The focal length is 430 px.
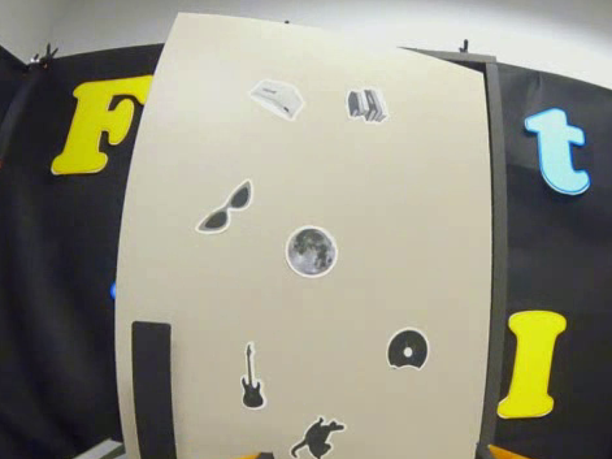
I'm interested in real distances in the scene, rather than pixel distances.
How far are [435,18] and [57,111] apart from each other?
0.912m

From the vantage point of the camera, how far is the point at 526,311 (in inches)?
17.14

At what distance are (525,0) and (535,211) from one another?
3.018 ft

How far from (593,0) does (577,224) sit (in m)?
1.031

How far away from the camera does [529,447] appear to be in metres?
0.399

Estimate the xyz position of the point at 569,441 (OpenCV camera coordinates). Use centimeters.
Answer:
(33.3, 30.7, 39.3)

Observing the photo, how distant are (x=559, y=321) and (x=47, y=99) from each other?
40.85 inches

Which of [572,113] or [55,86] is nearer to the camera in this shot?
[572,113]

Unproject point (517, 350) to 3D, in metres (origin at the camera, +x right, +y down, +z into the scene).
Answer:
(0.247, 0.159, 0.425)

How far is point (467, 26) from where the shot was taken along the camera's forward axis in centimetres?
90.8

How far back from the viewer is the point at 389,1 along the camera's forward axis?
90.8 centimetres

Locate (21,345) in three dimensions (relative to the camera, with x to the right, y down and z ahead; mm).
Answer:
(-561, 228, 643)

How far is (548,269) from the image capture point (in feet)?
1.457

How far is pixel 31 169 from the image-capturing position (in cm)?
71.5

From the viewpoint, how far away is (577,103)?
496mm

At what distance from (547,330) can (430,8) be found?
934 mm

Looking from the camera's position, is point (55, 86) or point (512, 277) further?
point (55, 86)

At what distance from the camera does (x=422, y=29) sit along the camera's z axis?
0.900m

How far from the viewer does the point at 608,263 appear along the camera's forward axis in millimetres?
439

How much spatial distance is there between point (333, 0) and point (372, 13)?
0.106m

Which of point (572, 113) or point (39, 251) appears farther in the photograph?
point (39, 251)
